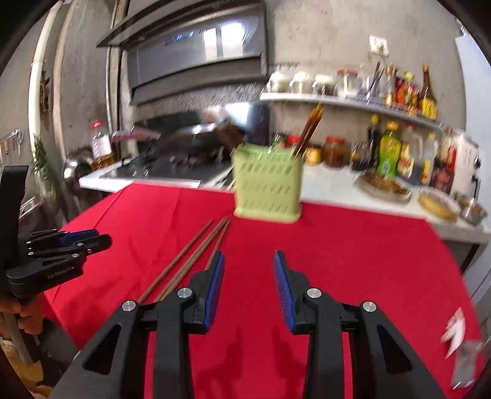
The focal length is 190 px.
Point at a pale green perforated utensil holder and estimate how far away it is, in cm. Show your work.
Position in the image: (268, 178)
Endpoints: (235, 182), (300, 185)
Size in the image = √((300 - 235)² + (185 - 182)²) = 65 px
Actual size ≈ 12.8 cm
Distance = focal length × actual size / size in the image = 190 × 12.8 / 65 = 37.4 cm
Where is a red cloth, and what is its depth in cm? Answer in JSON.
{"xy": [392, 262], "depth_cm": 25.0}
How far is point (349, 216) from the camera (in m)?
0.386
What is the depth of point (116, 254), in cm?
29.4
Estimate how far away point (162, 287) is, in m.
0.240
